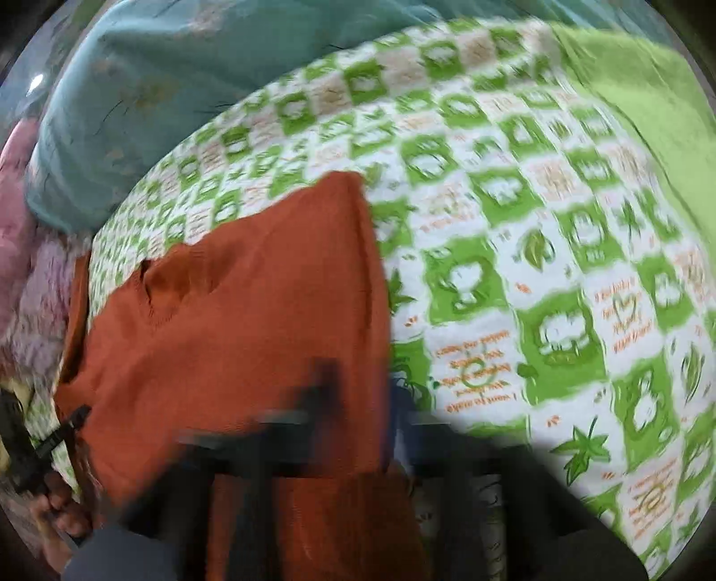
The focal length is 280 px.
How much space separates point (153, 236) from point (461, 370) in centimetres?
35.0

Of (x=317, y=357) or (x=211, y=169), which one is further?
(x=211, y=169)

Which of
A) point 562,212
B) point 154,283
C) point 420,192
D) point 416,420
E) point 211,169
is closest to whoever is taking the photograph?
point 416,420

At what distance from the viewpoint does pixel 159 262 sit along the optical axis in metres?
0.227

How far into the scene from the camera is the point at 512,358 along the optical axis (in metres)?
0.096

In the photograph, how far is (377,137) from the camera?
18.6 centimetres

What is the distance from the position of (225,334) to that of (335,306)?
77 millimetres

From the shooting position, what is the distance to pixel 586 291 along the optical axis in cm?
9.1

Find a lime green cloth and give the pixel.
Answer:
(649, 90)

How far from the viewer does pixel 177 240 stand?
0.248 meters

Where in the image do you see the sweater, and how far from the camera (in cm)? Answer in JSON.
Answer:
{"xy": [251, 322], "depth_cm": 14.3}

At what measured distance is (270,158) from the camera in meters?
0.239

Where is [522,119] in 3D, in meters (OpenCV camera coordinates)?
(0.124, -0.132, 0.145)

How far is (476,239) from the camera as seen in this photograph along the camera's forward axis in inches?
4.97

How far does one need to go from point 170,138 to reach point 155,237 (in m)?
0.146

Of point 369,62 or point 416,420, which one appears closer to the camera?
point 416,420

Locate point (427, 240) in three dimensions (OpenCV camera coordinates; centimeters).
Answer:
(3.7, -2.9, 13.9)

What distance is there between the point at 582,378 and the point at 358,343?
3.78 inches

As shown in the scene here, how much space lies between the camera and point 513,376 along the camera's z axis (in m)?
0.093
